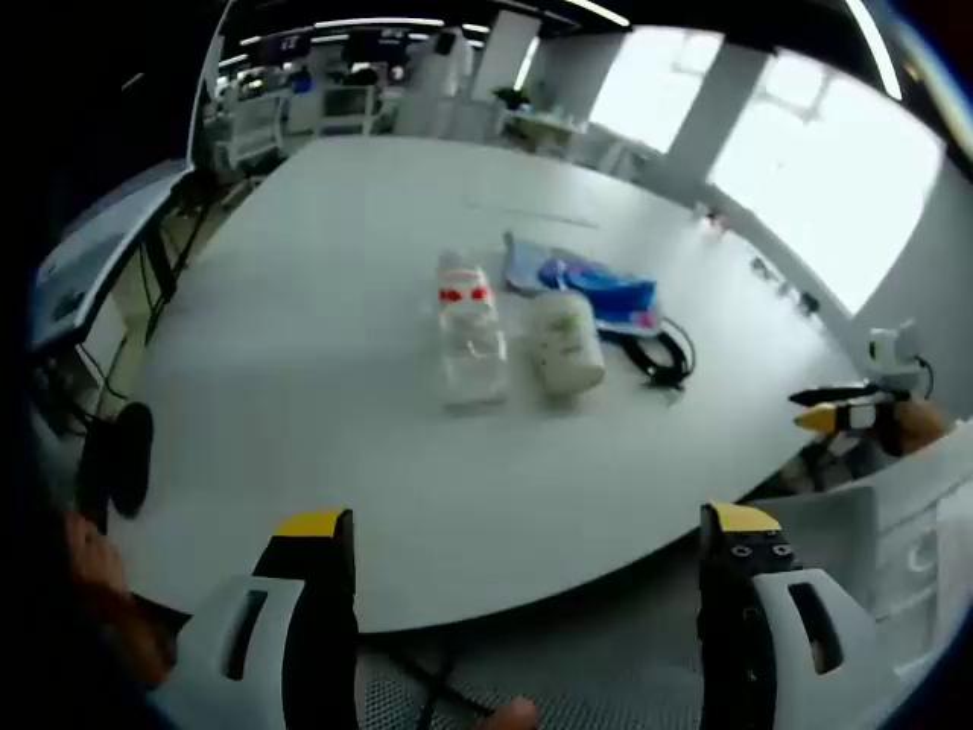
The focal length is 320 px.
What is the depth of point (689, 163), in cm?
220.1
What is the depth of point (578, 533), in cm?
22.4
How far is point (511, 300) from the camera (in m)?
0.38
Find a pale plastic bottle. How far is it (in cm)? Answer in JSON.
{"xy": [472, 335], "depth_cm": 27.7}
